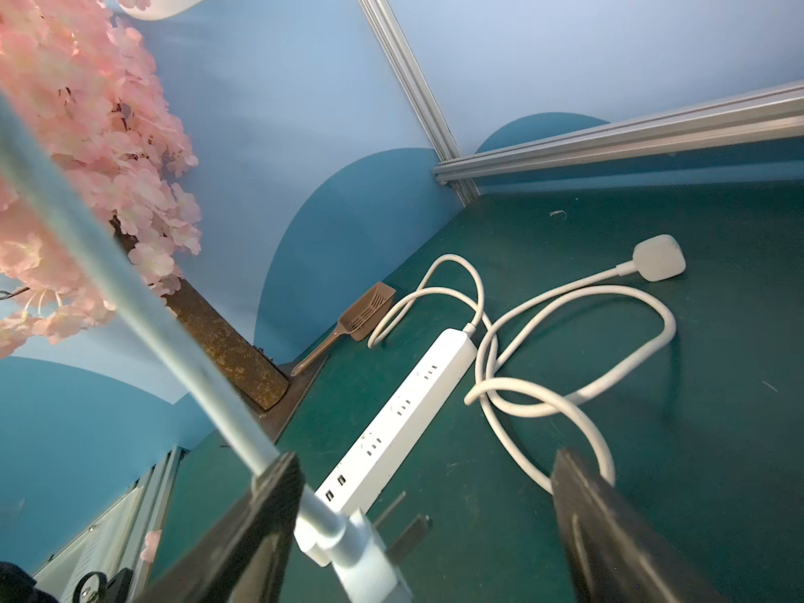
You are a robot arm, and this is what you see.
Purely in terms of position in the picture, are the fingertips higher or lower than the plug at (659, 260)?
In the picture, the fingertips appear lower than the plug at (659, 260).
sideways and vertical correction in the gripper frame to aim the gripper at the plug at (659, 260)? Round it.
Shift 8 in right and 1 in down.
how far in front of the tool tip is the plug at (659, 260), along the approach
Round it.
Around 8 in to go.
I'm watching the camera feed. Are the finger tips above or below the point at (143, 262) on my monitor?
In the picture, the finger tips are below the point at (143, 262).
